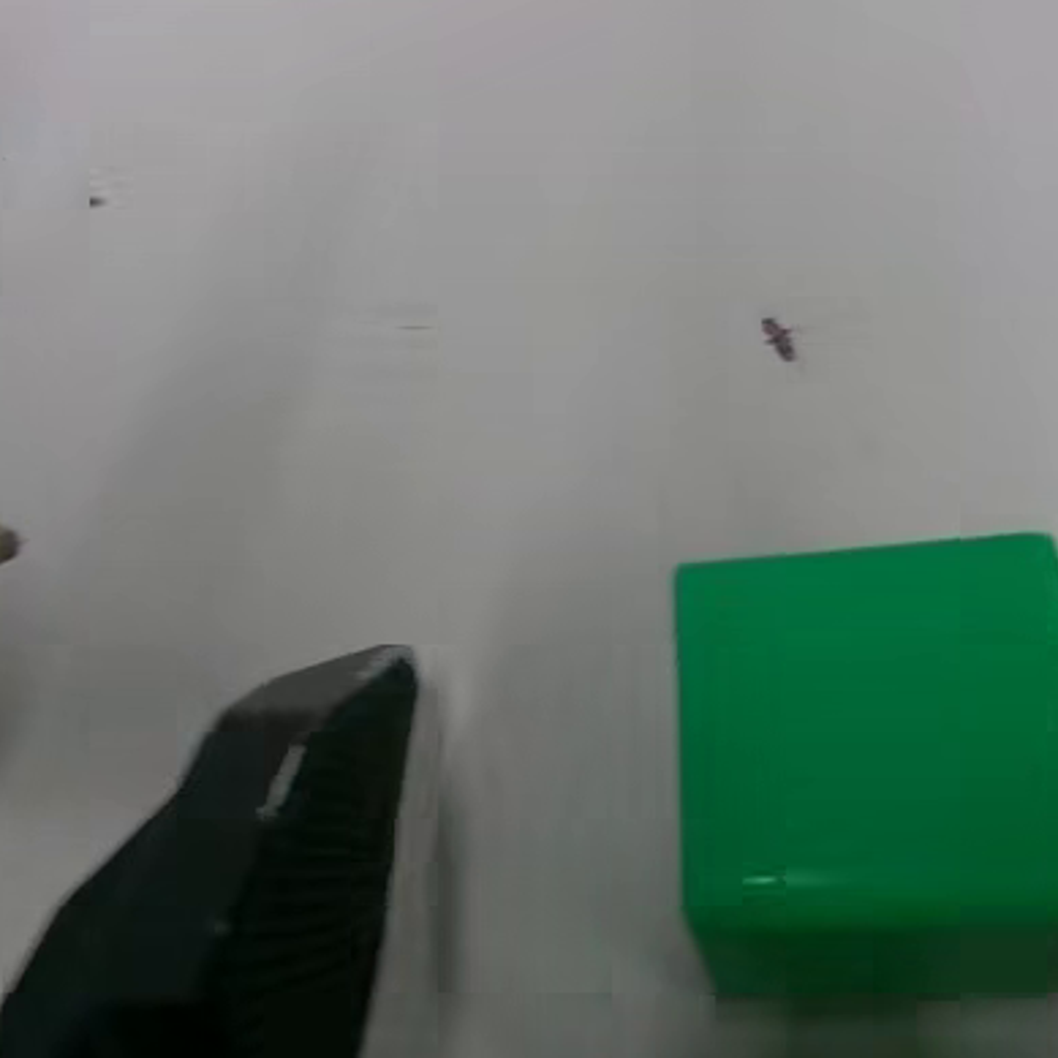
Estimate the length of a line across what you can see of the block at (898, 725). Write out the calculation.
Real size ≈ 3.6 cm
Endpoints: (885, 548), (920, 995)
Size in the image = √((920 - 885)² + (995 - 548)²) = 448 px
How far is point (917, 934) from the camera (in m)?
0.074
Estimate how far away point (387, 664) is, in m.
0.090
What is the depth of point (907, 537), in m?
0.114
